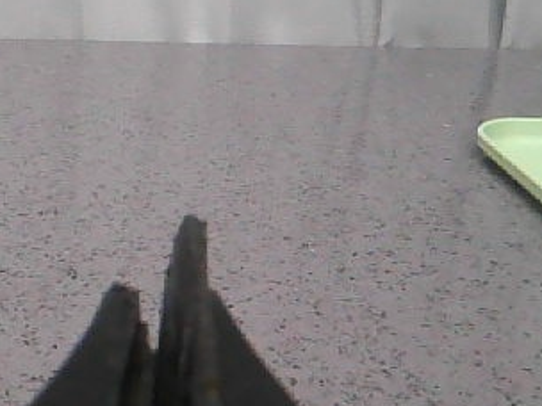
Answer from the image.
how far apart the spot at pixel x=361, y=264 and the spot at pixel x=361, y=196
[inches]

3.0 inches.

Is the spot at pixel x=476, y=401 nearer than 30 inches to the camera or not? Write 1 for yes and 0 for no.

1

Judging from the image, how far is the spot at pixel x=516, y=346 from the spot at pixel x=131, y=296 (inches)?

9.3 inches.

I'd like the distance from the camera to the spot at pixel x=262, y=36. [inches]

29.8 inches.

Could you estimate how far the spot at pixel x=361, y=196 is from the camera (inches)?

17.6 inches.

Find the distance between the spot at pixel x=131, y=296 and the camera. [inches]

4.6 inches.

